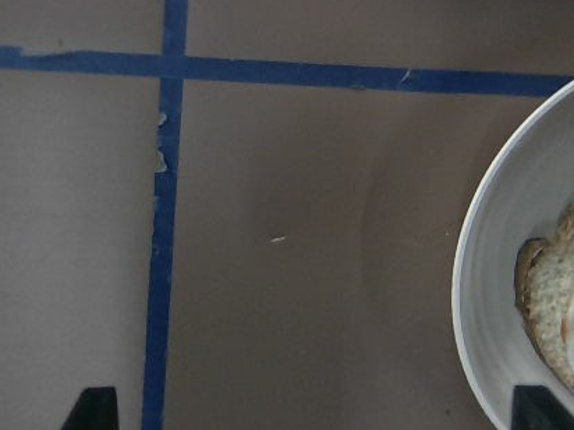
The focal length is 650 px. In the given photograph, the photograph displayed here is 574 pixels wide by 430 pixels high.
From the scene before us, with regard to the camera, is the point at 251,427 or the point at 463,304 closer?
the point at 463,304

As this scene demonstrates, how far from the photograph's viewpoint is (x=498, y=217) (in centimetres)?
27.5

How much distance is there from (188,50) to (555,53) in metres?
0.155

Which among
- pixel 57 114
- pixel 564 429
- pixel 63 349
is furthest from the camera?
pixel 63 349

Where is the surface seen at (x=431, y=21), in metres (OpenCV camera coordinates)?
(0.060, -0.081, 0.269)

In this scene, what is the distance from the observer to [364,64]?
0.271m

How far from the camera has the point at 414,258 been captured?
290mm

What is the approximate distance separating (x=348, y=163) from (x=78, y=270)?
0.127m

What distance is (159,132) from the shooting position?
27.1cm

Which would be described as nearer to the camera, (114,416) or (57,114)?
(114,416)

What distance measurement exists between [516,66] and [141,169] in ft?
0.542

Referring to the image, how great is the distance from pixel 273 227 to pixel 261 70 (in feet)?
0.223

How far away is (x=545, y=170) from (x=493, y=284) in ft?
0.173

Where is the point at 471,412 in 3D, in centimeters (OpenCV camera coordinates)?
(8.5, 9.1, 30.8)

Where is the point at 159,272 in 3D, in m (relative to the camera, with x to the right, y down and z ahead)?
(-0.056, 0.025, 0.284)

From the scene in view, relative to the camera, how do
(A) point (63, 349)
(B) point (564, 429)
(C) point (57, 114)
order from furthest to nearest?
(A) point (63, 349)
(C) point (57, 114)
(B) point (564, 429)

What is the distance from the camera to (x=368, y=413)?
30.4 cm

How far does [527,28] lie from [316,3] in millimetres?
89

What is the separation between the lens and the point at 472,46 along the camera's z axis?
0.272 meters

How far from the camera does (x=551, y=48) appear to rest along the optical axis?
274mm

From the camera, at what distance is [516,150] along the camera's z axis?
0.256m

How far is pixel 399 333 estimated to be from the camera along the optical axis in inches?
11.69

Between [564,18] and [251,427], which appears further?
[251,427]
